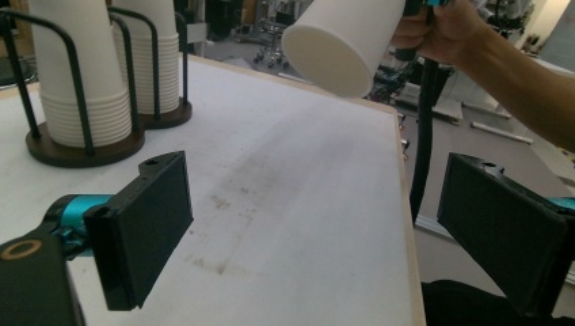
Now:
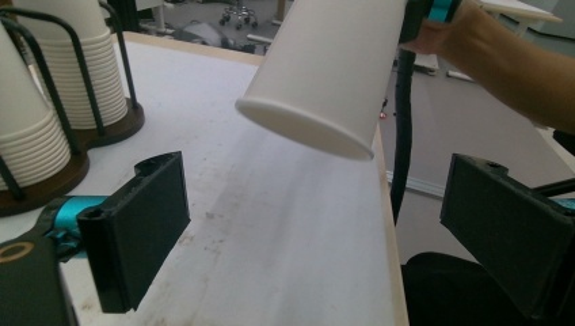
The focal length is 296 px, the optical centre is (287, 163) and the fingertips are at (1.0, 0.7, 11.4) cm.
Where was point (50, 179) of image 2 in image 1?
[114, 145]
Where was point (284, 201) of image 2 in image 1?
[309, 185]
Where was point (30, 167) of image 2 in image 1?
[102, 131]
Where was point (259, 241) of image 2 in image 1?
[287, 214]
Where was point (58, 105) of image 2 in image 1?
[132, 87]
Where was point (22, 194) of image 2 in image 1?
[93, 152]
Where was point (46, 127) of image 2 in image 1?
[120, 100]
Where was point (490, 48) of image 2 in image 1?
[501, 63]
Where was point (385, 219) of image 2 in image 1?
[403, 207]
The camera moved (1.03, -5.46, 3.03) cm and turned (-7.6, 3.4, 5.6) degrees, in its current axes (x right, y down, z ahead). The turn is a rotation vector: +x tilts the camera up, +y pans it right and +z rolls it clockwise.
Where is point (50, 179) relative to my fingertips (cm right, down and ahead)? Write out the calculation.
Match in image 1: (114, 145)
Lens distortion: small
With the camera's turn undone = (114, 145) rotated by (7.6, -3.4, -5.6) degrees = (84, 123)
Shift in y = 123 - 179 = -56 px
Pixels from centre = 123 - 163 = -40 px
Depth = (focal length · move down - pixels from centre · move ahead) / shift = (296 · (-5.46) - (-40) · 3.03) / (-56) = (-1616.16 - (-121.2)) / (-56) = -1494.96 / (-56) = 26.7 cm
Right of the camera ≈ -21.7 cm
Down from the camera ≈ 1.5 cm
Offset = (right, down, depth) - fingertips = (-21.7, 1.5, 26.7) - (1.0, 0.7, 11.4) = (-22.7, 0.8, 15.3) cm
Between the fingers? no
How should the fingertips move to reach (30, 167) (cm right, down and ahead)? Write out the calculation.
Match in image 1: (102, 131)
Lens distortion: small
With the camera's turn undone = (102, 131) rotated by (7.6, -3.4, -5.6) degrees = (68, 109)
Shift in y = 109 - 167 = -58 px
Pixels from centre = 109 - 163 = -54 px
Depth = (focal length · move down - pixels from centre · move ahead) / shift = (296 · (-5.46) - (-54) · 3.03) / (-58) = (-1616.16 - (-163.62)) / (-58) = -1452.54 / (-58) = 25.0 cm
Right of the camera ≈ -22.0 cm
Down from the camera ≈ 0.4 cm
Offset = (right, down, depth) - fingertips = (-22.0, 0.4, 25.0) - (1.0, 0.7, 11.4) = (-23.0, -0.3, 13.6) cm
Between the fingers? no
